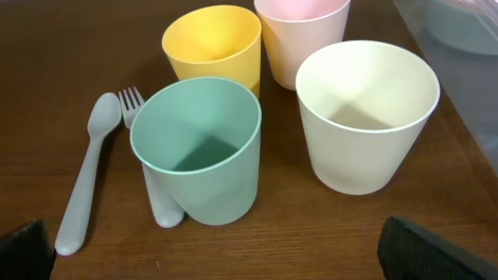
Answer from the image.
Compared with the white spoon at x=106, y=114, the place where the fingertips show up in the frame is lower.
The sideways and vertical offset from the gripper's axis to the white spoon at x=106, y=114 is 10.9 centimetres to the left and 7.4 centimetres down.
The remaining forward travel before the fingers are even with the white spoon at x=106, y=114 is 22.8 centimetres.
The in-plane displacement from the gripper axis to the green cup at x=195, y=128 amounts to 1.7 centimetres to the left and 4.8 centimetres down.
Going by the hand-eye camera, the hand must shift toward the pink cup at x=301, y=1 up.
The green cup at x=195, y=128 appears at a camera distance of 25.1 centimetres.
